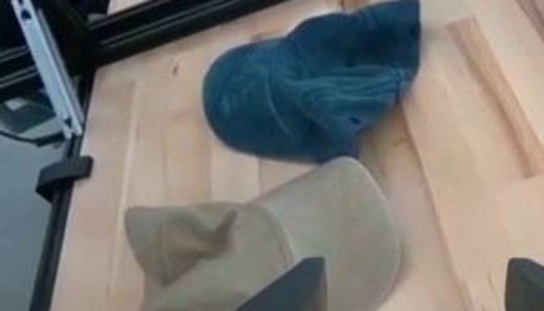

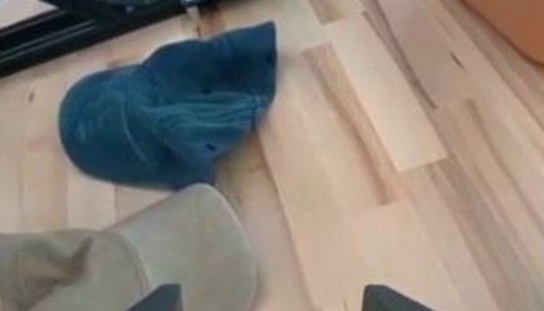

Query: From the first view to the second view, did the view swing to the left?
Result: no
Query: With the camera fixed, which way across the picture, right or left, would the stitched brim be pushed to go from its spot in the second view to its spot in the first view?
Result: right
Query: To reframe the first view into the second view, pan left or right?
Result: right
